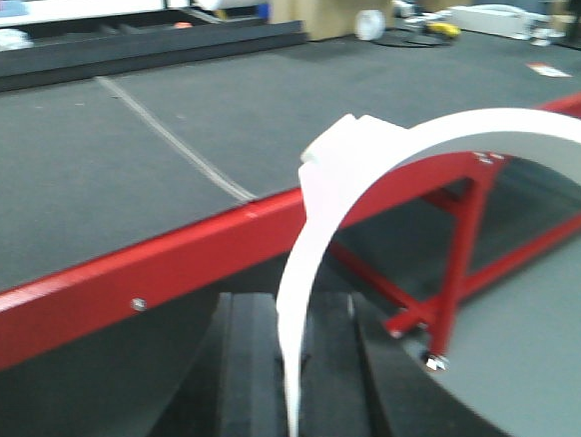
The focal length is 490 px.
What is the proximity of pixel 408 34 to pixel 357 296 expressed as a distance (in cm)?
202.2

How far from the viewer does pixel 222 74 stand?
1.489 m

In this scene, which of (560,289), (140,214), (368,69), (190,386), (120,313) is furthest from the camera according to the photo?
(560,289)

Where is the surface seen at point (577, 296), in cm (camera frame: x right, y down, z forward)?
(99.3, 26.9, 173.8)

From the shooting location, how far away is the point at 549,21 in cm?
198.2

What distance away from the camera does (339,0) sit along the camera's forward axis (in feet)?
5.896

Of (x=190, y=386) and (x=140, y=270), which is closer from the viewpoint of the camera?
(x=190, y=386)

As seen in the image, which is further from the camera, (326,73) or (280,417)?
(326,73)

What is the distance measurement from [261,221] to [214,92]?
0.660 m

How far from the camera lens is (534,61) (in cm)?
162.0

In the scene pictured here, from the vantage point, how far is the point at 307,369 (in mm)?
95

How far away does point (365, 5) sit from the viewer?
1891 mm

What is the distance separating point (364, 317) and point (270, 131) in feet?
3.375

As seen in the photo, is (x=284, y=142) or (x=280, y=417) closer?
(x=280, y=417)

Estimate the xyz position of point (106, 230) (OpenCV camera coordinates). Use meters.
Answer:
(-0.281, 0.018, 0.758)

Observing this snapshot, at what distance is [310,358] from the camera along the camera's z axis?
0.095 m

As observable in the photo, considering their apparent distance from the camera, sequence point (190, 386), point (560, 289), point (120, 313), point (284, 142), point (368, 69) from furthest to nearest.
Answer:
1. point (560, 289)
2. point (368, 69)
3. point (284, 142)
4. point (120, 313)
5. point (190, 386)

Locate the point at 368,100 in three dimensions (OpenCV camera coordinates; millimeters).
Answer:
(204, -308, 1275)

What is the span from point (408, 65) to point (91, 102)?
96.4cm

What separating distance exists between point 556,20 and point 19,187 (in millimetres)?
2022

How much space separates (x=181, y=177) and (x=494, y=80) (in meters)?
1.000

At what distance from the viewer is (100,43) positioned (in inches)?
53.69

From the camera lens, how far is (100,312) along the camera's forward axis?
690mm
